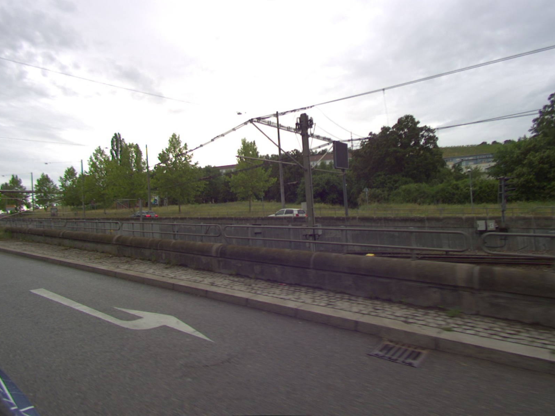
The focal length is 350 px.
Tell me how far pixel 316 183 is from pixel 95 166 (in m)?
45.1

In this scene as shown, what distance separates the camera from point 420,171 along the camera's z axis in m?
47.1

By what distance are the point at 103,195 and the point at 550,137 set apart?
240ft

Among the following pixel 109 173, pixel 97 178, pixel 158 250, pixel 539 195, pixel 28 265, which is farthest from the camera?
pixel 97 178

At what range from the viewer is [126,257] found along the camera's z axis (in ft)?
32.5

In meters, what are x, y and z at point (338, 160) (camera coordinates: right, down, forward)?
(5.66, -4.30, 31.98)

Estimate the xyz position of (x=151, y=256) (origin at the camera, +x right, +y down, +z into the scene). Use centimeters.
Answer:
(-337, 125, 921)

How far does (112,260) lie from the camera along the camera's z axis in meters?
9.48

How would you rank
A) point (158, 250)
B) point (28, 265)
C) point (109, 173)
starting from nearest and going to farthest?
point (158, 250), point (28, 265), point (109, 173)

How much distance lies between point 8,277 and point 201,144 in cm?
985

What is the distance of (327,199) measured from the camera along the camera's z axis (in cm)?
5622

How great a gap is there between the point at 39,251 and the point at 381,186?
42467 millimetres

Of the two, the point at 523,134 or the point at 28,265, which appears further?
the point at 523,134

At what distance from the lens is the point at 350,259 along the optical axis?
17945mm

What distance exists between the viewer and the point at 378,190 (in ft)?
153

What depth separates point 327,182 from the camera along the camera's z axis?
5702 centimetres

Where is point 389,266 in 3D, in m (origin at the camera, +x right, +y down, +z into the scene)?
(4.78, 2.43, 14.89)

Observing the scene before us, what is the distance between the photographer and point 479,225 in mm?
18212

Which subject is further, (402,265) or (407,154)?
(407,154)

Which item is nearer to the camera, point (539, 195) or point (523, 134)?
point (539, 195)

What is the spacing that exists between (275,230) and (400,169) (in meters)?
29.9

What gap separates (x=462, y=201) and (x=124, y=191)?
55466 millimetres

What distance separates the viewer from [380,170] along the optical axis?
171 feet
